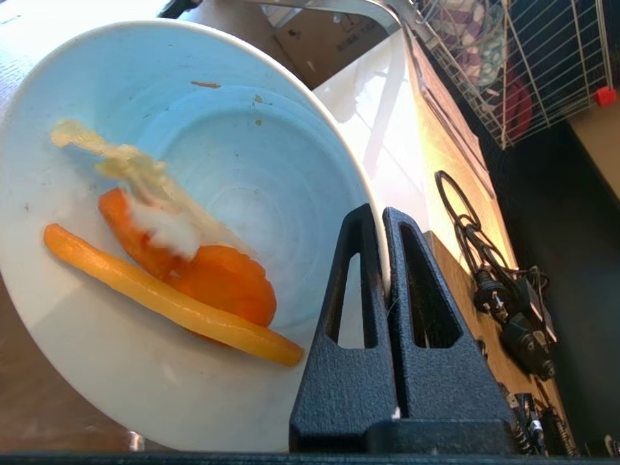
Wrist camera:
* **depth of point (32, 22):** 61.3 cm.
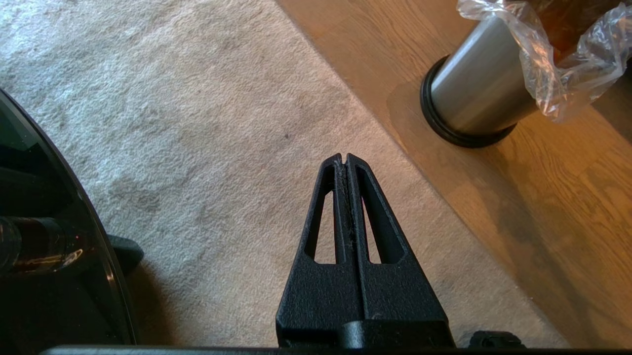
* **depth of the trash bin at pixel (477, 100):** 59.8 cm.
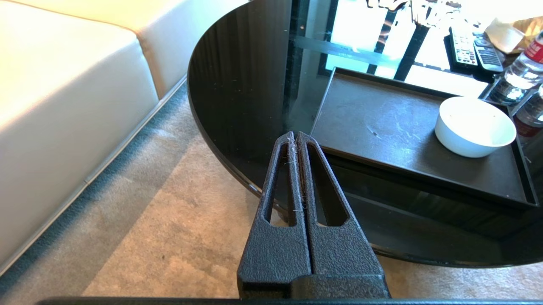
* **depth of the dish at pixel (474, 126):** 51.2 cm.
